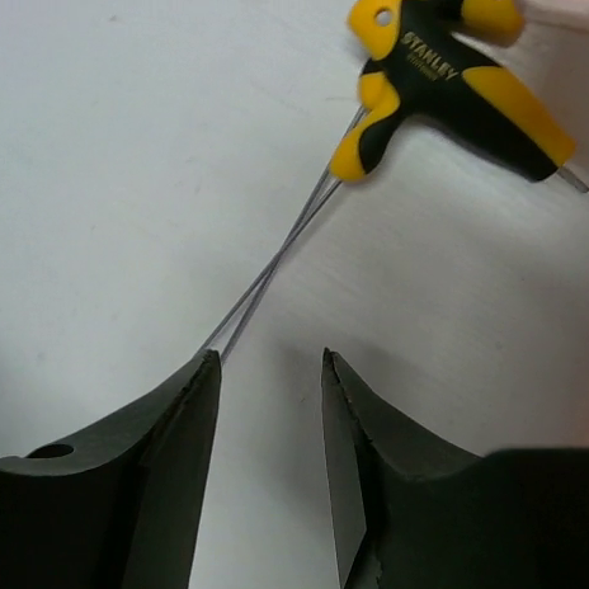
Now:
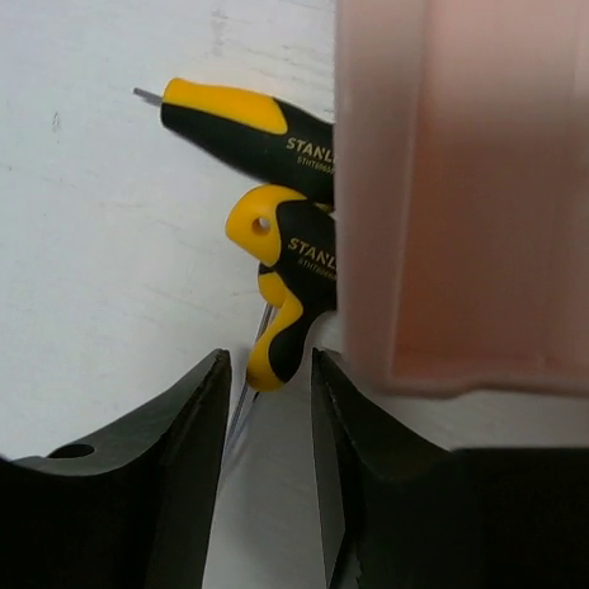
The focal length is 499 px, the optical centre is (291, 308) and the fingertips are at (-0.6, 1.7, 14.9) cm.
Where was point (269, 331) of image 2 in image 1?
[362, 124]
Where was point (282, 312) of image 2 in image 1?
[375, 111]
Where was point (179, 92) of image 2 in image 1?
out of view
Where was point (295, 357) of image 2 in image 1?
[379, 151]
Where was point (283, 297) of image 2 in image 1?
[380, 97]
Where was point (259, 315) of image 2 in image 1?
[348, 120]
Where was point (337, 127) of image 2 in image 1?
out of view
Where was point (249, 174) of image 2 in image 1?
out of view
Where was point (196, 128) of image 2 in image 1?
out of view
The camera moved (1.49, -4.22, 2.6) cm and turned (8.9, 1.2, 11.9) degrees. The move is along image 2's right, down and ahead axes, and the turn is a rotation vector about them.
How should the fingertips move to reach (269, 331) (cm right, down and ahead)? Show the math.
Match in image 1: (362, 124)
Lens distortion: small
Without the rotation = (362, 124) rotated by (-8.9, -1.2, -11.9) degrees = (319, 199)
Disparity in y = 199 - 331 = -132 px
Pixels from centre = 199 - 308 = -109 px
Depth = (focal length · move down - pixels from centre · move ahead) / disparity = (499 · (-4.22) - (-109) · 2.6) / (-132) = (-2105.78 - (-283.4)) / (-132) = -1822.38 / (-132) = 13.8 cm
Right of the camera = (x - centre x) · depth / focal length = (269 - 291) · 13.8 / 499 = -0.6 cm
Down from the camera = (y - centre y) · depth / focal length = (331 - 308) · 13.8 / 499 = 0.6 cm
Offset = (right, down, depth) - fingertips = (-0.6, 0.6, 13.8) - (-0.6, 1.7, 14.9) = (0.0, -1.1, -1.1) cm
Between the fingers? maybe
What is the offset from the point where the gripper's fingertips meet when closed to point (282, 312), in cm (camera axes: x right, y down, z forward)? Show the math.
Match in image 1: (375, 111)
Lens distortion: small
Without the rotation = (375, 111) rotated by (-8.9, -1.2, -11.9) degrees = (328, 185)
Disparity in y = 185 - 312 = -127 px
Pixels from centre = 185 - 308 = -123 px
Depth = (focal length · move down - pixels from centre · move ahead) / disparity = (499 · (-4.22) - (-123) · 2.6) / (-127) = (-2105.78 - (-319.8)) / (-127) = -1785.98 / (-127) = 14.1 cm
Right of the camera = (x - centre x) · depth / focal length = (282 - 291) · 14.1 / 499 = -0.3 cm
Down from the camera = (y - centre y) · depth / focal length = (312 - 308) · 14.1 / 499 = 0.1 cm
Offset = (right, down, depth) - fingertips = (-0.3, 0.1, 14.1) - (-0.6, 1.7, 14.9) = (0.3, -1.6, -0.8) cm
Between the fingers? maybe
